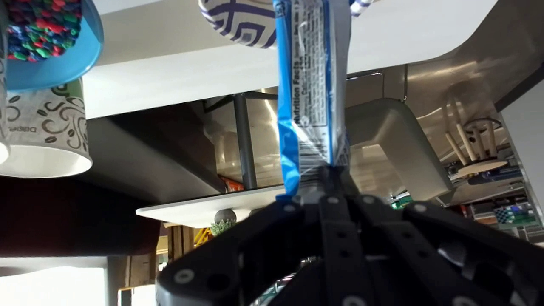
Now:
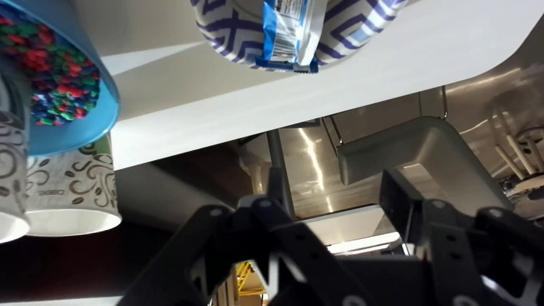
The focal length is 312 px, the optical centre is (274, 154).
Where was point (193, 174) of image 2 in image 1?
[156, 137]
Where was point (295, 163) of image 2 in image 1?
[259, 135]
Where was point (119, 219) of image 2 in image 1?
[90, 163]
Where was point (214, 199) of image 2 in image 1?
[177, 165]
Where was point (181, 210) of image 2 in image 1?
[140, 172]
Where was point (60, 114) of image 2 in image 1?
[35, 49]
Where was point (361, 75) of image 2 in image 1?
hidden
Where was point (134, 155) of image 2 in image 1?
[103, 106]
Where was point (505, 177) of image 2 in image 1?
[451, 163]
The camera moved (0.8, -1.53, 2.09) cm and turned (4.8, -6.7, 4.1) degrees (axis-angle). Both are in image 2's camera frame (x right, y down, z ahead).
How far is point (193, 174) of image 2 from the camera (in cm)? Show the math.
In image 1: (156, 137)
Lens distortion: small
Without the rotation = (156, 137) rotated by (-4.8, 6.7, -4.1) degrees = (196, 170)
Parallax in y = 170 - 174 = -4 px, too small to triangulate
Depth ≈ 130.9 cm
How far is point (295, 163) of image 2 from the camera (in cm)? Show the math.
In image 1: (259, 135)
Lens distortion: small
Without the rotation = (259, 135) rotated by (-4.8, 6.7, -4.1) degrees = (295, 161)
Parallax in y = 161 - 163 = -2 px, too small to triangulate
Depth ≈ 235.7 cm
